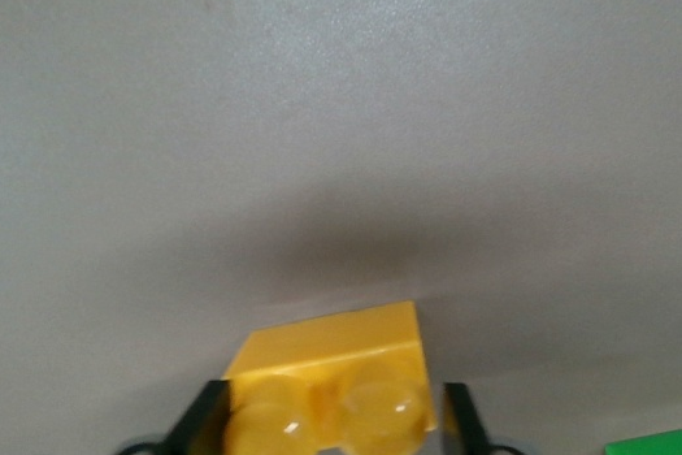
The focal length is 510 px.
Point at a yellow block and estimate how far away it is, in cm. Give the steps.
Location: (337, 380)
Opposite edges: (232, 414), (427, 378)
Size in pixels = √((427 − 232)² + (414 − 378)²) = 198 px
Physical size ≈ 5.6 cm
Depth = focal length × physical size ÷ size in pixels = 510 × 5.6 ÷ 198 = 14.4 cm
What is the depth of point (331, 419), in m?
0.15
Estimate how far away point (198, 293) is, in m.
0.19
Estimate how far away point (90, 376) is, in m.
0.19
